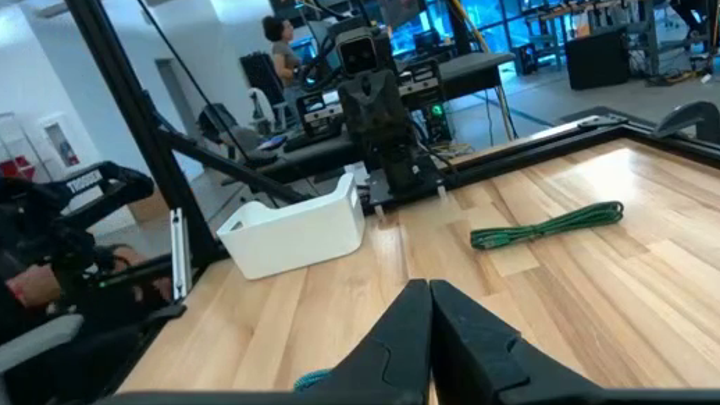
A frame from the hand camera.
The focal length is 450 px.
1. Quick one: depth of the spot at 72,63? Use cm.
Approximately 428.7 centimetres.
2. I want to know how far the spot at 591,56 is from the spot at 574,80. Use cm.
Estimated: 27.5 centimetres.
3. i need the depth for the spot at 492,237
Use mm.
It's 501 millimetres away.
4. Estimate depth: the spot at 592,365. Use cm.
About 30.0 centimetres from the camera.
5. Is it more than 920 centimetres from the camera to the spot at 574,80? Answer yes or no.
no
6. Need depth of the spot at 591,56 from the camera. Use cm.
Somewhere near 453.5 centimetres.
